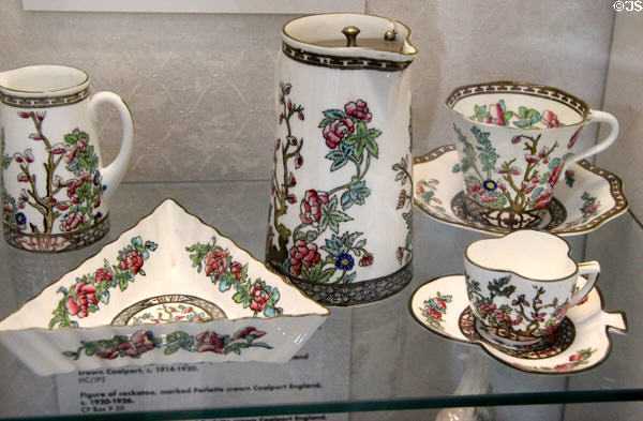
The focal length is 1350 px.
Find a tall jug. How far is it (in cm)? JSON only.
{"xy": [343, 158], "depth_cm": 76.5}
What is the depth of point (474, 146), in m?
0.862
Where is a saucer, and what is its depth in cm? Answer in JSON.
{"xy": [542, 359], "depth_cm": 76.3}
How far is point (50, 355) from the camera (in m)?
0.752
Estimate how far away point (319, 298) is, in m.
0.797
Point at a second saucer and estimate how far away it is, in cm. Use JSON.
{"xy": [562, 213], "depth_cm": 89.7}
